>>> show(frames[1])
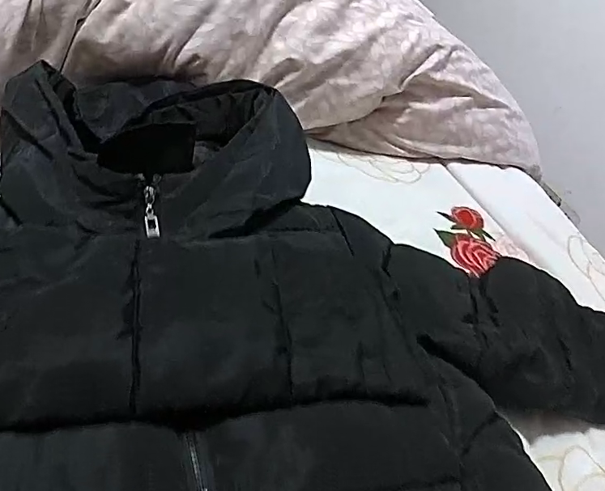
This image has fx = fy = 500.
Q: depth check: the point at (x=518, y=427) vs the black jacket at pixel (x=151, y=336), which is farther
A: The point at (x=518, y=427).
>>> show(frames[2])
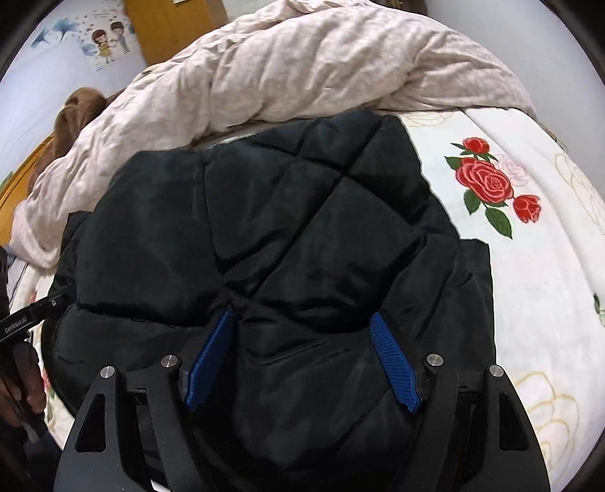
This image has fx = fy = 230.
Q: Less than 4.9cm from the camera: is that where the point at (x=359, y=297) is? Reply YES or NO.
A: NO.
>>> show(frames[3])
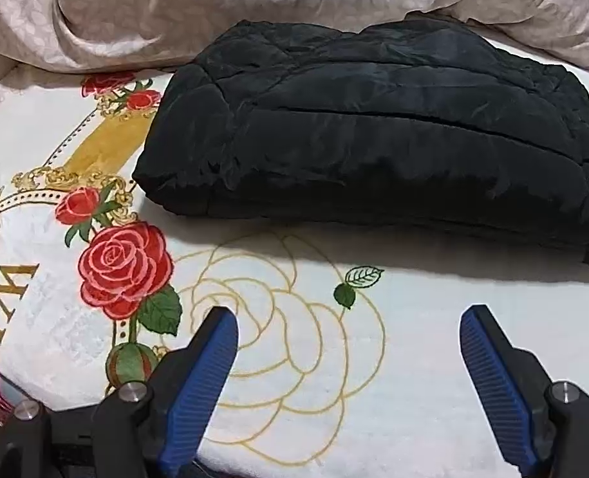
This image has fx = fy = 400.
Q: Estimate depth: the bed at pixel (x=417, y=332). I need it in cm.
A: 29.6cm.
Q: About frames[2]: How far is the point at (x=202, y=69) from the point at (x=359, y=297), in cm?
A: 53.8cm.
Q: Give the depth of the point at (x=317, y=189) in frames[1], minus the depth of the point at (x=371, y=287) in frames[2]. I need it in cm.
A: 46.6cm.
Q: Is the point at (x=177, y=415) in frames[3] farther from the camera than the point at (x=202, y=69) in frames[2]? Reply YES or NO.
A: NO.
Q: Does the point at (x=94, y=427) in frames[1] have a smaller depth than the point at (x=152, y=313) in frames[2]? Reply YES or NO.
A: NO.
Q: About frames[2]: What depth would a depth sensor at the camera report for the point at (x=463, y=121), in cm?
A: 30.5cm.
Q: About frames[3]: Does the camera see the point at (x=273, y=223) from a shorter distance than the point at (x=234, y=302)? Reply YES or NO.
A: NO.
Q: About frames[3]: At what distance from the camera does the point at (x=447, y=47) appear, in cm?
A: 33.4cm.
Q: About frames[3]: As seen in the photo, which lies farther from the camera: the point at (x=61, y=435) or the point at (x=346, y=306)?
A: The point at (x=346, y=306).
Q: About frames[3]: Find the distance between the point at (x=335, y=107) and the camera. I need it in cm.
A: 30.3cm.
